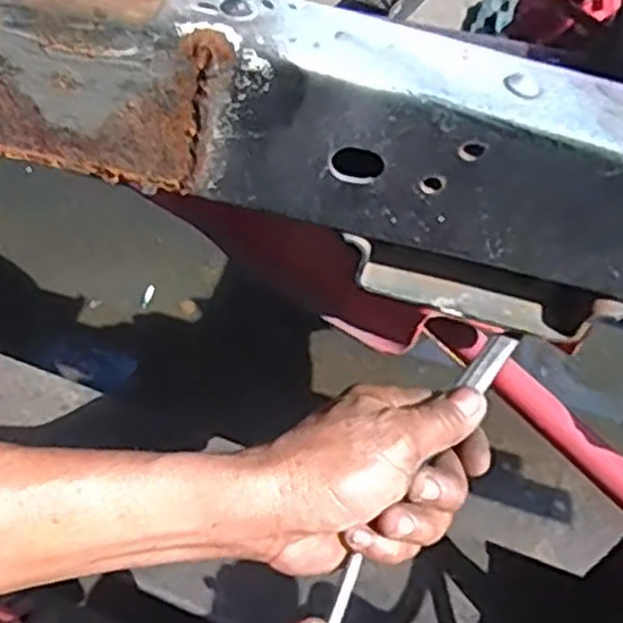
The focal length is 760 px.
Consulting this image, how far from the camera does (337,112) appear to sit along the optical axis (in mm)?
350

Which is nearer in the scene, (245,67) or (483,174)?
(245,67)

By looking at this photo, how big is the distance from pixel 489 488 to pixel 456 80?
0.773m

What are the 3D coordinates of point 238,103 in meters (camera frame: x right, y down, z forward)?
(-0.035, -0.097, 0.351)

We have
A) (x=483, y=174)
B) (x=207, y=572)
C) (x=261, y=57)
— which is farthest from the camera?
(x=207, y=572)

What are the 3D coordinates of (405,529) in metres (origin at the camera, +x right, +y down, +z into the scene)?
(0.038, 0.096, 0.368)

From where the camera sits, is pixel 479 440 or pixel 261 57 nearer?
pixel 261 57

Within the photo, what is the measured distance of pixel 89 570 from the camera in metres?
0.345

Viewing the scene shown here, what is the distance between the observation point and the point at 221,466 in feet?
1.143

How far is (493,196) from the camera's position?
0.380 m

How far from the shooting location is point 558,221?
1.268 feet

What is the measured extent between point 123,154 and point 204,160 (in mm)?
44

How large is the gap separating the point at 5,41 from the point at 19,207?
0.935 metres

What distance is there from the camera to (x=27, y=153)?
1.266 ft

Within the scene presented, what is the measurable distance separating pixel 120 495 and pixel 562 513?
79.7cm

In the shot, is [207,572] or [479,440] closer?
[479,440]

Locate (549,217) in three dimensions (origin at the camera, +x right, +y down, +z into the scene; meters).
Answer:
(0.105, -0.045, 0.385)

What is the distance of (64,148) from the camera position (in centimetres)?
38.2

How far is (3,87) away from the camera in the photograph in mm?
355

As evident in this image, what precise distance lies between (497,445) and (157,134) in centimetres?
81.4

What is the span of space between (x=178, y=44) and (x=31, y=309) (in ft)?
2.803

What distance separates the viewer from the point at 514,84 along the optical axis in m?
0.363

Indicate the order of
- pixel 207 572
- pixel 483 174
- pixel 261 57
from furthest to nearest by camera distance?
pixel 207 572 → pixel 483 174 → pixel 261 57
